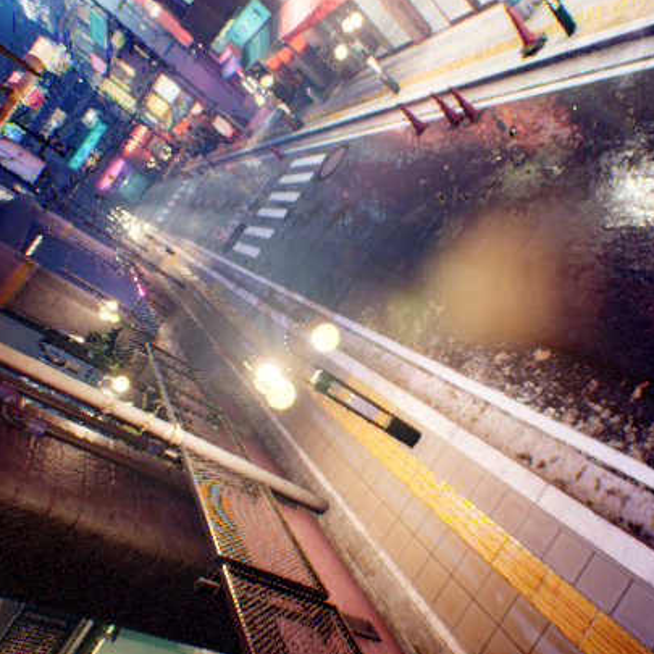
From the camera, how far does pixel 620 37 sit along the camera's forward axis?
25.2 ft

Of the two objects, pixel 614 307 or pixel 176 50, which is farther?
pixel 176 50

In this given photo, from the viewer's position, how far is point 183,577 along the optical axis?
7.49m

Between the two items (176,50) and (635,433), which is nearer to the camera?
(635,433)

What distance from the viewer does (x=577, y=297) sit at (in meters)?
5.88

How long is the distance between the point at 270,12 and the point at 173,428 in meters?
16.3

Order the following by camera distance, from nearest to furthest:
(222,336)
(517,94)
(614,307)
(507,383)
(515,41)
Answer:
(614,307)
(507,383)
(517,94)
(515,41)
(222,336)

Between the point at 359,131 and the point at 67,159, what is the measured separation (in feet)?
234

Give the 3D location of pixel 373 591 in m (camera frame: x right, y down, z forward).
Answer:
(0.52, 2.88, 5.50)

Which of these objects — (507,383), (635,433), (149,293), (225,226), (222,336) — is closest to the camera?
(635,433)

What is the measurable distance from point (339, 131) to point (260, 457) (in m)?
12.4

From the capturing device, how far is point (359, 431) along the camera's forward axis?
7310mm

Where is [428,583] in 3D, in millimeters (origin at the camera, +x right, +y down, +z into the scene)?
(1032, 2594, 5088)

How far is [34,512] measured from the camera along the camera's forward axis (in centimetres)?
652

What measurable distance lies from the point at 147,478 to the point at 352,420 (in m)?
3.80

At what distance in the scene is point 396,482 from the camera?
6.21m

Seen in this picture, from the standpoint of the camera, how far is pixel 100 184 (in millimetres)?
76161

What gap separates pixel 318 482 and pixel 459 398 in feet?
7.95

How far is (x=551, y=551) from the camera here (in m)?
4.32

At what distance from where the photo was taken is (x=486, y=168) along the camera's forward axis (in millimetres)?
8921

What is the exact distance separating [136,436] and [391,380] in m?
4.79

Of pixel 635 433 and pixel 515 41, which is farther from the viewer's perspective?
pixel 515 41

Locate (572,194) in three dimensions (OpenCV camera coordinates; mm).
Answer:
(3323, -1777, 6892)
